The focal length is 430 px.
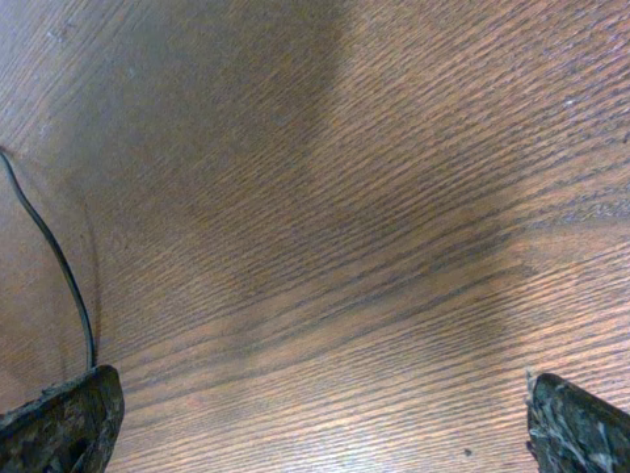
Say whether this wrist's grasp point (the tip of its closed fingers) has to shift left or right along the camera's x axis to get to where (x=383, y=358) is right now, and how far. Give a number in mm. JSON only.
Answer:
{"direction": "right", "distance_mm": 22}

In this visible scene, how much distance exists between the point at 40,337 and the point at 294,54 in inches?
9.35

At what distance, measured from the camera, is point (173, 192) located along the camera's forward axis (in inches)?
7.81

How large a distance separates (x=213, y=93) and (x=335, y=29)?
6.0 cm

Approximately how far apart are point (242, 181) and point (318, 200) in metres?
0.037

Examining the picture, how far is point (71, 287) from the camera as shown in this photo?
247mm

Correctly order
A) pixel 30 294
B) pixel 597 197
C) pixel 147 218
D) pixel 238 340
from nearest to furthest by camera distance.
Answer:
pixel 597 197, pixel 238 340, pixel 147 218, pixel 30 294

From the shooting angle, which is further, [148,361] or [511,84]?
[148,361]

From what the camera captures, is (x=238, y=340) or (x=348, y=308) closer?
(x=348, y=308)

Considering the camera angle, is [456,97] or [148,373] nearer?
[456,97]

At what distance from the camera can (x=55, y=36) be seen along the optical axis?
235mm

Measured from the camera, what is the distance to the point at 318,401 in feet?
0.549

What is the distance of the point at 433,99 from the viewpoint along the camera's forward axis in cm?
13.4

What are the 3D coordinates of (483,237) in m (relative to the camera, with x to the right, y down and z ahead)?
(0.052, 0.000, 0.130)

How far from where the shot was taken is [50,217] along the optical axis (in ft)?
0.830

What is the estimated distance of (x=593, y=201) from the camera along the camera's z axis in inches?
4.51

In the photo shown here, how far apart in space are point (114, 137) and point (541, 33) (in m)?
0.192

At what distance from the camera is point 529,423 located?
0.095m

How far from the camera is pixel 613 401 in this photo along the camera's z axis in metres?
0.116

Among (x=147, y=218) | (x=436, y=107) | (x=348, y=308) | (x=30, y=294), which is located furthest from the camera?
(x=30, y=294)

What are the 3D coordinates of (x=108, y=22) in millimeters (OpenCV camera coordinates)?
(-102, -105, 212)

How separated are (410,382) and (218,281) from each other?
91 mm

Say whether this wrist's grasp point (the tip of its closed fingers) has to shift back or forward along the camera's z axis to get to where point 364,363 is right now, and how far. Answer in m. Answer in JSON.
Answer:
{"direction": "forward", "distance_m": 0.061}

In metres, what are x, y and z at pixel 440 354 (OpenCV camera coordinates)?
(0.042, 0.039, 0.141)

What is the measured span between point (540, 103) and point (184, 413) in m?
0.199

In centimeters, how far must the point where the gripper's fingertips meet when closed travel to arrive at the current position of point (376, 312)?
6.0

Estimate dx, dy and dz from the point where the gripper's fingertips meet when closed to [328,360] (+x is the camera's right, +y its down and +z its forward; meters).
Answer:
(0.002, 0.013, 0.068)
